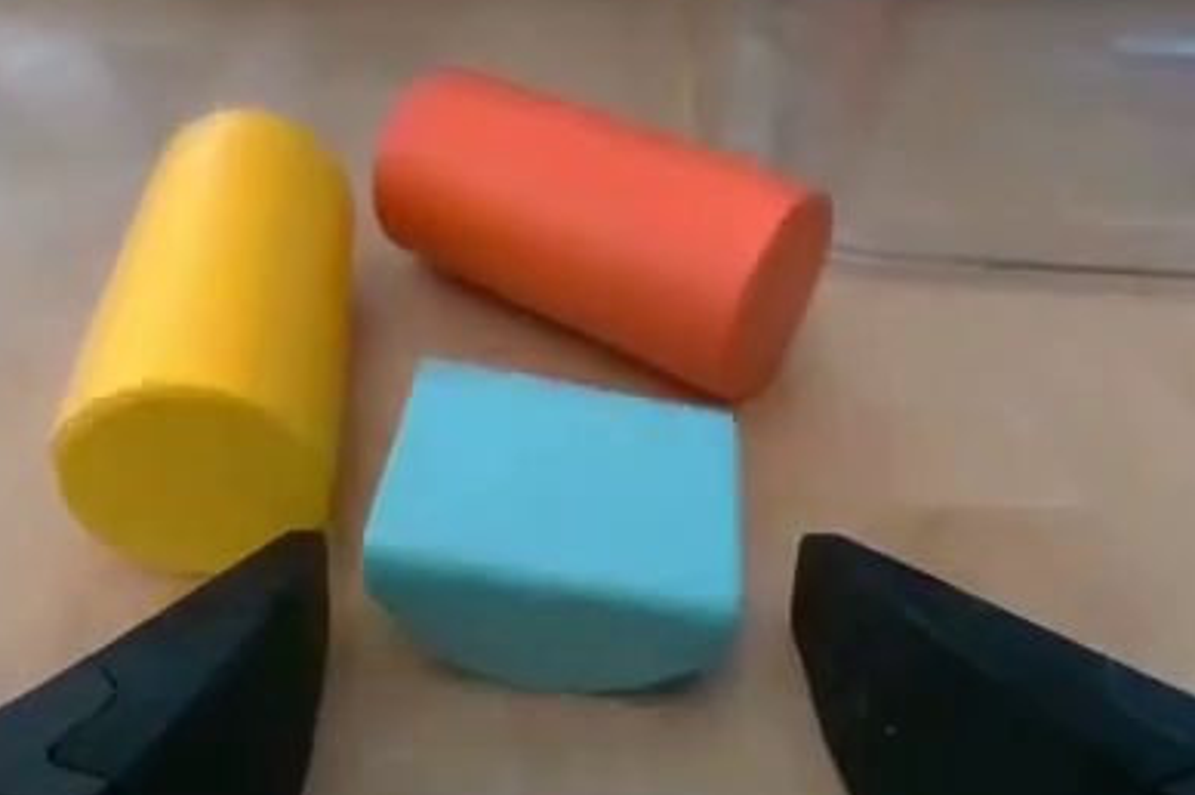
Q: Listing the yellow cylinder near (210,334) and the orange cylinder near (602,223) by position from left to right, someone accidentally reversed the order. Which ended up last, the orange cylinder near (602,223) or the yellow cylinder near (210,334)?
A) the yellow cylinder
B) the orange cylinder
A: A
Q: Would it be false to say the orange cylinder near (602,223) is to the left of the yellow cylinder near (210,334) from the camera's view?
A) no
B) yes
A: B
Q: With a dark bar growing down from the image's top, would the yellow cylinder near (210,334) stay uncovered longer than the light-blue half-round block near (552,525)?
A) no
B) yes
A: A
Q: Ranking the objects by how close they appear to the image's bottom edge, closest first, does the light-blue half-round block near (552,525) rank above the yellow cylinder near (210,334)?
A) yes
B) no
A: A
